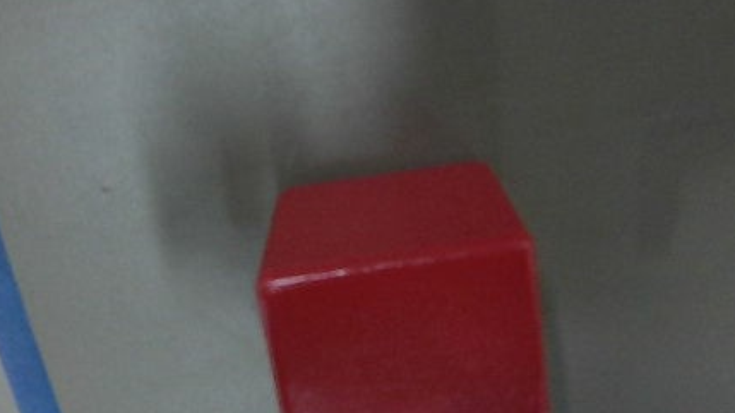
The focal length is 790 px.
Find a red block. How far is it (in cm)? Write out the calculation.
Location: (401, 300)
Edge pixels: (271, 351), (539, 313)
Span in pixels = √((539 - 271)² + (351 - 313)²) = 271 px
Real span ≈ 4.8 cm
Distance = focal length × real span / span in pixels = 790 × 4.8 / 271 = 14.0 cm
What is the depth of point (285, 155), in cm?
18.3
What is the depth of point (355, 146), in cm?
18.3
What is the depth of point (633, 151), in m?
0.19
